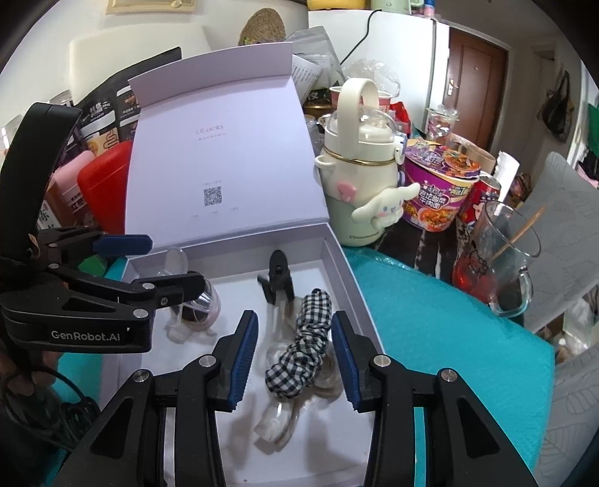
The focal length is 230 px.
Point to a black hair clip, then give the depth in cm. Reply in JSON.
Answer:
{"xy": [279, 277], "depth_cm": 20.3}

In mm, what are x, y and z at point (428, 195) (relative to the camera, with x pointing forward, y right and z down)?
(263, 179, -80)

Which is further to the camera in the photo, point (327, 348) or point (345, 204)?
point (345, 204)

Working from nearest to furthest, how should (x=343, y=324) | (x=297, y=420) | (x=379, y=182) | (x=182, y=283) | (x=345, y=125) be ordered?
(x=343, y=324) → (x=182, y=283) → (x=297, y=420) → (x=345, y=125) → (x=379, y=182)

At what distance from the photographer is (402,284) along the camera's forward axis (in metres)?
0.23

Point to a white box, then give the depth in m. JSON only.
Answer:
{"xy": [339, 259], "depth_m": 0.203}

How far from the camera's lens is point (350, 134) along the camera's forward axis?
0.18m

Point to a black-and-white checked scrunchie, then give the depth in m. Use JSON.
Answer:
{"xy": [300, 345], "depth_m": 0.136}

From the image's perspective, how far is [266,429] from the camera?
119 millimetres

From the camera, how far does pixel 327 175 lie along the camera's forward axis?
223 millimetres

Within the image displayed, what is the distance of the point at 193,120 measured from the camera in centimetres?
22.6

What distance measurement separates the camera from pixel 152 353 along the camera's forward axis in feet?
0.62

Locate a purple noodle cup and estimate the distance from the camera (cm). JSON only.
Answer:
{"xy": [438, 187], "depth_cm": 24.5}

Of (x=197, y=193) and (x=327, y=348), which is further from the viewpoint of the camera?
(x=197, y=193)

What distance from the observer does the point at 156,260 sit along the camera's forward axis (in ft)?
0.69

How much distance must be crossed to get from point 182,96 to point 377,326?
1.206 ft

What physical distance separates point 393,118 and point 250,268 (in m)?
0.51

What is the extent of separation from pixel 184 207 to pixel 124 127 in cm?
20.6

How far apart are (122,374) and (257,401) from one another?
126 millimetres

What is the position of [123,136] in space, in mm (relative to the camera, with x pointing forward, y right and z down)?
(245, -260, -183)

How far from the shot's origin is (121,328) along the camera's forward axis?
76mm

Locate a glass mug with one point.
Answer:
(494, 255)

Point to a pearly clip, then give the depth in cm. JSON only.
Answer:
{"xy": [277, 420], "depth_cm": 12.3}
